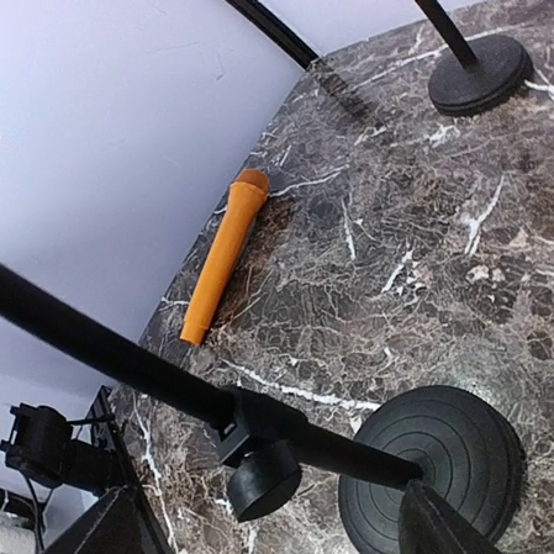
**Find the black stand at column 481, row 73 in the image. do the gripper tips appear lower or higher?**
lower

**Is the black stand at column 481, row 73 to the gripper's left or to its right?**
right

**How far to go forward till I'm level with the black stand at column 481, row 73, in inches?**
12.0 in

